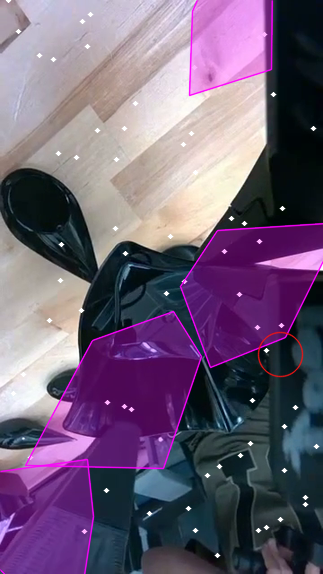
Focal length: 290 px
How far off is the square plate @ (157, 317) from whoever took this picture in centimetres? About 12.4 centimetres.
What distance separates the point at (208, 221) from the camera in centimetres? Approximately 25.4 centimetres.
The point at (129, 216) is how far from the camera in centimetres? Depth: 22.9 centimetres.
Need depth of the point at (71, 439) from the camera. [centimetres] I'd estimate 35.0 centimetres.
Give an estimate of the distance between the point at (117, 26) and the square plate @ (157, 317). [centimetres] Around 16.1 centimetres.
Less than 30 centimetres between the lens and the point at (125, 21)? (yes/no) yes
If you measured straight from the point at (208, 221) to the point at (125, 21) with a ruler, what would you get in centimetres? Straight line: 14.3 centimetres.
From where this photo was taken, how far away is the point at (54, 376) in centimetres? The camera is 30.8 centimetres from the point at (54, 376).
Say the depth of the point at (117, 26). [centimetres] About 15.8 centimetres from the camera.
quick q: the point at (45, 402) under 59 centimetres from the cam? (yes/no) yes
